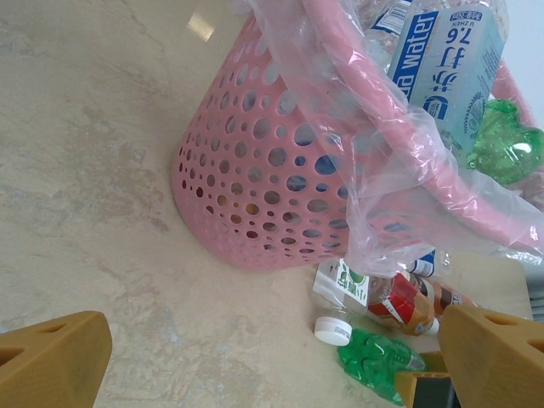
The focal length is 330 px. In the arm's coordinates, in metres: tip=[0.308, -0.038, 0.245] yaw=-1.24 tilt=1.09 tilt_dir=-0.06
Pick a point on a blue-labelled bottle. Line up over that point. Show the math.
Blue-labelled bottle: at (441, 60)
Going straight down, the gripper lands at: (96, 357)
Error right in the image ≈ 0.100 m
Error up in the image ≈ 0.154 m
Image right, in the arm's axes = (cos(yaw), sin(yaw)) = (cos(-1.24), sin(-1.24)) = (0.325, -0.946)
Image up, in the arm's axes = (-sin(yaw), cos(yaw)) = (0.946, 0.325)
Move = error right × image right + error up × image up = 0.100 × (0.325, -0.946) + 0.154 × (0.946, 0.325) = (0.178, -0.045) m
New position = tip + move = (0.308, -0.038) + (0.178, -0.045) = (0.486, -0.083) m
Distance to move = √(0.178² + (-0.045)²) = 0.184 m
Already lined up (within 0.02 m)? 0.184 ≥ 0.02, so no
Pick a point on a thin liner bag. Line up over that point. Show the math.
Thin liner bag: at (340, 110)
Going straight down, the gripper lands at: (96, 357)
Error right in the image ≈ 0.031 m
Error up in the image ≈ 0.092 m
Image right, in the arm's axes = (cos(yaw), sin(yaw)) = (cos(-1.24), sin(-1.24)) = (0.325, -0.946)
Image up, in the arm's axes = (-sin(yaw), cos(yaw)) = (0.946, 0.325)
Move = error right × image right + error up × image up = 0.031 × (0.325, -0.946) + 0.092 × (0.946, 0.325) = (0.097, 0.001) m
New position = tip + move = (0.308, -0.038) + (0.097, 0.001) = (0.405, -0.037) m
Distance to move = √(0.097² + 0.001²) = 0.097 m
Already lined up (within 0.02 m)? 0.097 ≥ 0.02, so no
